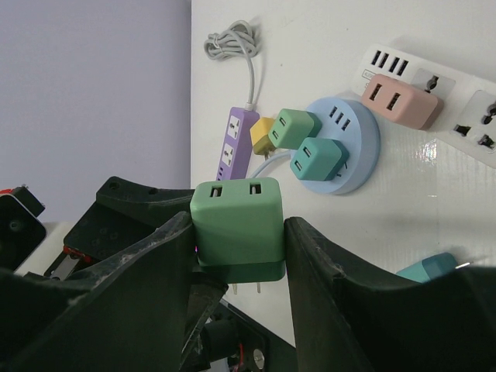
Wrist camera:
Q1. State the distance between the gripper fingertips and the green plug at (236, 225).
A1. About 2.3 centimeters.

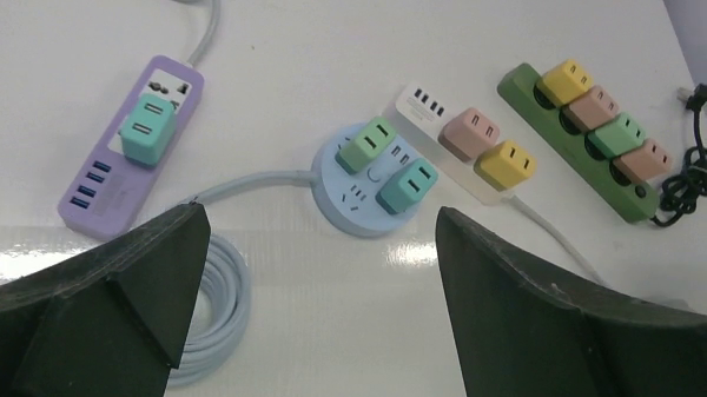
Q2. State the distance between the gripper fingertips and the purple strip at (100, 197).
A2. About 25.6 centimeters.

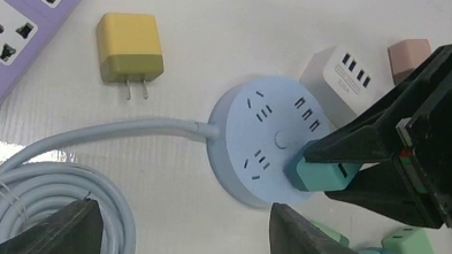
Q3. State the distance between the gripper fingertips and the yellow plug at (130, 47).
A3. About 19.2 centimeters.

